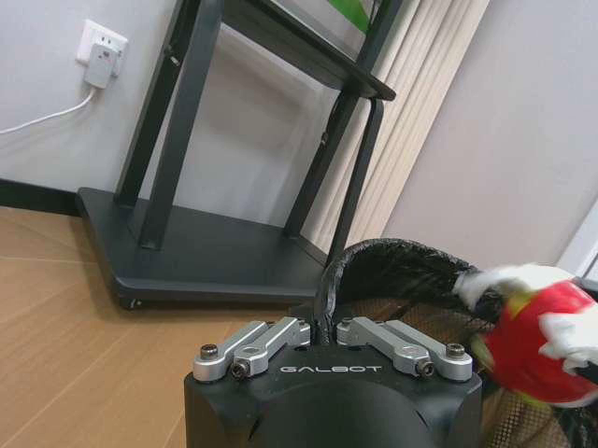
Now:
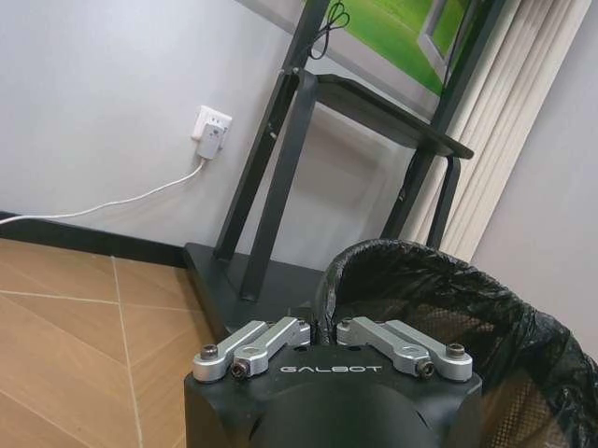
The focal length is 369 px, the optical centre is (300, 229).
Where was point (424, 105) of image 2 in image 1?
[350, 43]
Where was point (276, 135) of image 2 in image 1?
[178, 61]
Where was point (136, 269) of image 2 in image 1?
[16, 217]
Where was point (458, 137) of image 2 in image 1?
[383, 78]
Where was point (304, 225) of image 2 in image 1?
[221, 170]
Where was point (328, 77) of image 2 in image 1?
out of view
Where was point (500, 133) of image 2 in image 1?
[424, 78]
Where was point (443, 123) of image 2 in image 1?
[368, 62]
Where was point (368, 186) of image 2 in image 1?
[291, 129]
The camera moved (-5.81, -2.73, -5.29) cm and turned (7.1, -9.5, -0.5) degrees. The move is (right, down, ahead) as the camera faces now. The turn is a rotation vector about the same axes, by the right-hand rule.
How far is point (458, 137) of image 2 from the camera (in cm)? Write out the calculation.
Same point in image 1: (383, 78)
Lens distortion: small
Without the rotation = (383, 78) rotated by (-7.1, 9.5, 0.5) degrees = (446, 124)
Parallax in y = 124 - 137 = -13 px
Pixels from centre = 124 - 229 = -105 px
Depth = (focal length * move down - pixels from centre * move ahead) / parallax = (369 * (-2.73) - (-105) * (-5.29)) / (-13) = (-1007.37 - 555.45) / (-13) = -1562.82 / (-13) = 120.2 cm
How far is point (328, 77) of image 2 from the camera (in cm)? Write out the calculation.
Same point in image 1: out of view, so can't triangulate
Depth ≈ 76.6 cm
